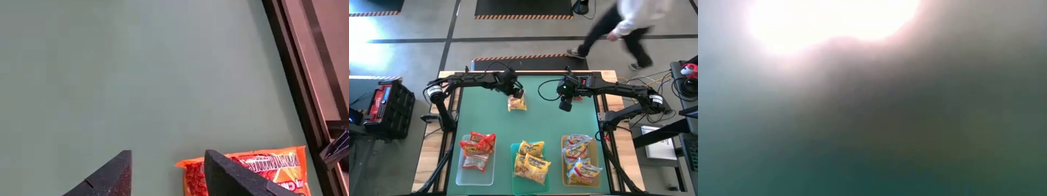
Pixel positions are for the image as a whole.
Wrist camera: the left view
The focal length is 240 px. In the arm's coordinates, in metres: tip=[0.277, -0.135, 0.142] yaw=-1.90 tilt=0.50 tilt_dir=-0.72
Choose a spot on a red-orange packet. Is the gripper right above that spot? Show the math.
Red-orange packet: at (278, 168)
Going straight down, the gripper lands at: (133, 156)
Error right in the picture: about 0.156 m
Error up in the picture: about -0.013 m
Picture right, in the arm's axes = (cos(yaw), sin(yaw)) = (cos(-1.90), sin(-1.90)) = (-0.323, -0.946)
Picture up, in the arm's axes = (-sin(yaw), cos(yaw)) = (0.946, -0.323)
Move = error right * picture right + error up * picture up = 0.156 * (-0.323, -0.946) + (-0.013) * (0.946, -0.323) = (-0.063, -0.143) m
New position = tip + move = (0.277, -0.135) + (-0.063, -0.143) = (0.214, -0.278) m
Distance to move = sqrt((-0.063)^2 + (-0.143)^2) = 0.156 m
Lined up (within 0.02 m)? 0.156 >= 0.02, so no
